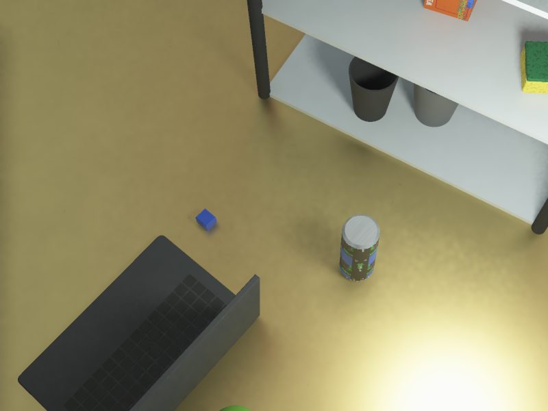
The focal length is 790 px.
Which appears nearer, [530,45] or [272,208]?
[530,45]

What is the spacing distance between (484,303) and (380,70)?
406mm

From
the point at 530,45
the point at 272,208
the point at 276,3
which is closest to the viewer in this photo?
the point at 530,45

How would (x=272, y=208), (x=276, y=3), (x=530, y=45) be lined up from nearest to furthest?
1. (x=530, y=45)
2. (x=276, y=3)
3. (x=272, y=208)

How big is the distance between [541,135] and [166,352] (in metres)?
0.608

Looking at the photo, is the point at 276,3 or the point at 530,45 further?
the point at 276,3

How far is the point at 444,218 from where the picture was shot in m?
1.244

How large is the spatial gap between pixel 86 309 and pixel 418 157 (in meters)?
0.577

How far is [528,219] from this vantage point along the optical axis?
1227 millimetres

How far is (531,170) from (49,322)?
791 mm

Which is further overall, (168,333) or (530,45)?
(168,333)

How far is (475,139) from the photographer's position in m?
1.293

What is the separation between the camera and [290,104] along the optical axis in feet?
4.406

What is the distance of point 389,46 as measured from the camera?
111.6 cm

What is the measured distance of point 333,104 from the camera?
133.6cm

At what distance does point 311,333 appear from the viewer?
46.18 inches

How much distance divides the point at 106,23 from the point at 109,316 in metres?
0.566

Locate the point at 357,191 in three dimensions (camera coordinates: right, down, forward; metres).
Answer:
(0.134, -0.023, 1.272)

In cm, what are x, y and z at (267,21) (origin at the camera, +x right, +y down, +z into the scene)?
(-1.2, -33.3, 143.1)

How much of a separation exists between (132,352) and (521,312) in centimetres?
57.8

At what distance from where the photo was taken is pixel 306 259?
48.21 inches

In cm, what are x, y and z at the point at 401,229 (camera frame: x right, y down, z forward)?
(20.0, 3.7, 123.9)

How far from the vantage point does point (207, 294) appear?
1194 millimetres
